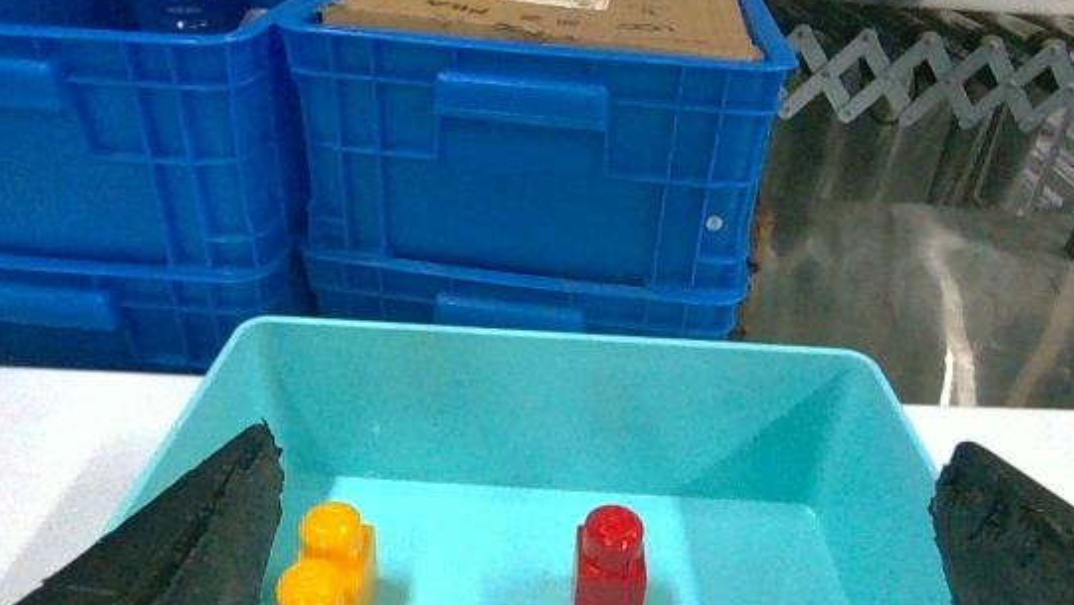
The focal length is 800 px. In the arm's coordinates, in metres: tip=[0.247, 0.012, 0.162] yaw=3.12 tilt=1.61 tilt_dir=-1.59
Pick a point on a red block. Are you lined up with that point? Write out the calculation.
Red block: at (607, 572)
Going straight down, the gripper lands: below the picture
Offset right in the picture: about 0.027 m
Offset up in the picture: about 0.170 m
Picture right, in the arm's axes = (cos(yaw), sin(yaw)) = (cos(3.12), sin(3.12)) = (-1.000, 0.022)
Picture up, in the arm's axes = (-sin(yaw), cos(yaw)) = (-0.022, -1.000)
Move = offset right * picture right + offset up * picture up = 0.027 * (-1.000, 0.022) + 0.170 * (-0.022, -1.000) = (-0.031, -0.169) m
New position = tip + move = (0.247, 0.012) + (-0.031, -0.169) = (0.216, -0.157) m
Distance to move = sqrt((-0.031)^2 + (-0.169)^2) = 0.172 m
Lined up (within 0.02 m)? 0.172 >= 0.02, so no
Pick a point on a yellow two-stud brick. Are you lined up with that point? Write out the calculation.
Yellow two-stud brick: at (321, 598)
Going straight down, the gripper lands: below the picture
Offset right in the picture: about -0.086 m
Offset up in the picture: about 0.134 m
Picture right, in the arm's axes = (cos(yaw), sin(yaw)) = (cos(3.12), sin(3.12)) = (-1.000, 0.022)
Picture up, in the arm's axes = (-sin(yaw), cos(yaw)) = (-0.022, -1.000)
Move = offset right * picture right + offset up * picture up = -0.086 * (-1.000, 0.022) + 0.134 * (-0.022, -1.000) = (0.083, -0.136) m
New position = tip + move = (0.247, 0.012) + (0.083, -0.136) = (0.330, -0.124) m
Distance to move = sqrt(0.083^2 + (-0.136)^2) = 0.159 m
Lined up (within 0.02 m)? 0.159 >= 0.02, so no
